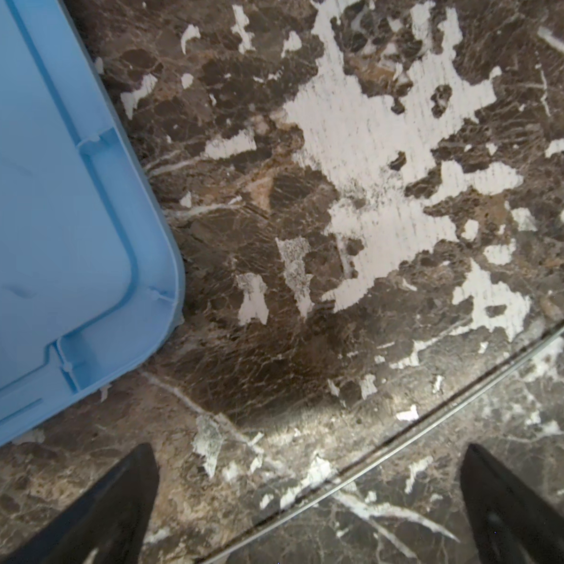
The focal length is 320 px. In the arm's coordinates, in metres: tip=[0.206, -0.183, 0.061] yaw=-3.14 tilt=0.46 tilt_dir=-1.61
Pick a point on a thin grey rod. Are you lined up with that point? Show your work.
Thin grey rod: pixel (510, 369)
Spot straight below the gripper: (300, 395)
Error right in the picture: about 0.099 m
Error up in the picture: about 0.012 m
Picture right, in the arm's axes = (cos(yaw), sin(yaw)) = (cos(-3.14), sin(-3.14)) = (-1.000, -0.002)
Picture up, in the arm's axes = (-sin(yaw), cos(yaw)) = (0.002, -1.000)
Move = error right * picture right + error up * picture up = 0.099 * (-1.000, -0.002) + 0.012 * (0.002, -1.000) = (-0.099, -0.012) m
Goal = tip + move = (0.206, -0.183) + (-0.099, -0.012) = (0.107, -0.195) m
Length of the move = sqrt((-0.099)^2 + (-0.012)^2) = 0.100 m
Lined up (within 0.02 m)? 0.100 >= 0.02, so no
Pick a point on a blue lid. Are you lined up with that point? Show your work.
Blue lid: pixel (24, 296)
Spot straight below the gripper: (300, 395)
Error right in the picture: about -0.124 m
Error up in the picture: about 0.045 m
Picture right, in the arm's axes = (cos(yaw), sin(yaw)) = (cos(-3.14), sin(-3.14)) = (-1.000, -0.002)
Picture up, in the arm's axes = (-sin(yaw), cos(yaw)) = (0.002, -1.000)
Move = error right * picture right + error up * picture up = -0.124 * (-1.000, -0.002) + 0.045 * (0.002, -1.000) = (0.124, -0.045) m
Goal = tip + move = (0.206, -0.183) + (0.124, -0.045) = (0.330, -0.228) m
Length of the move = sqrt(0.124^2 + (-0.045)^2) = 0.132 m
Lined up (within 0.02 m)? 0.132 >= 0.02, so no
